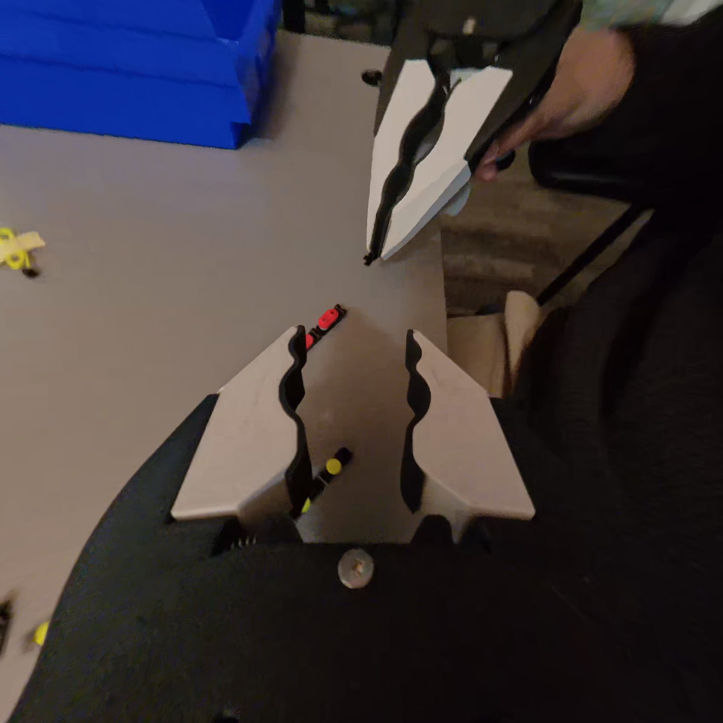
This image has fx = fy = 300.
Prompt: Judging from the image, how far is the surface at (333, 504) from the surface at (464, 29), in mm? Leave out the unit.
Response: 253

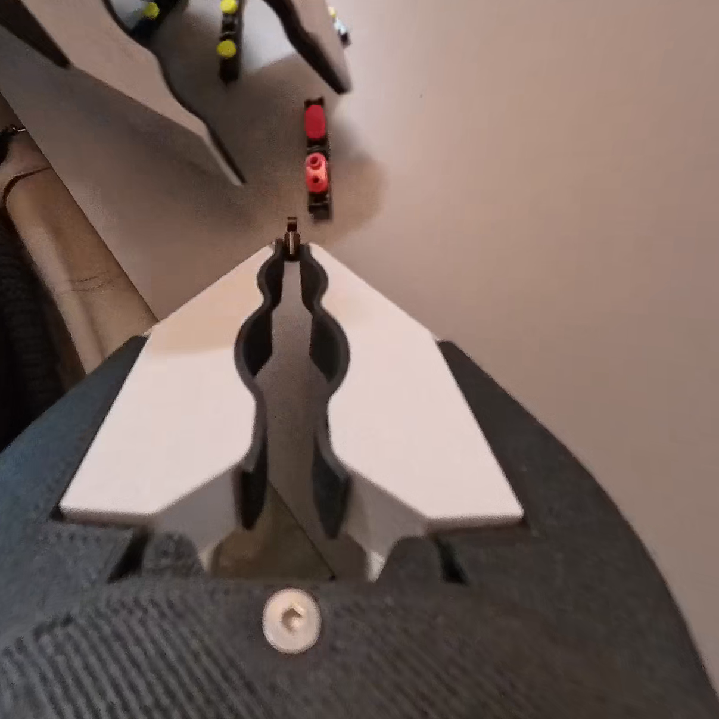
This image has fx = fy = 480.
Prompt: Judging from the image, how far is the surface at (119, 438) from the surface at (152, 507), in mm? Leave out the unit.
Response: 14

